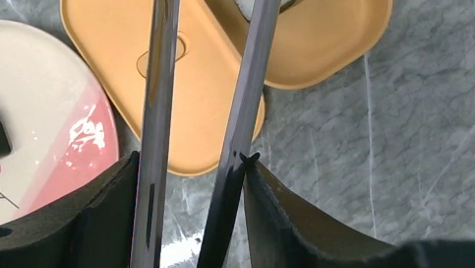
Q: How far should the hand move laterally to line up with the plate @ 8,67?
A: 6.4 inches to the left
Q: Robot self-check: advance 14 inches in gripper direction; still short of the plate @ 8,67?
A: No
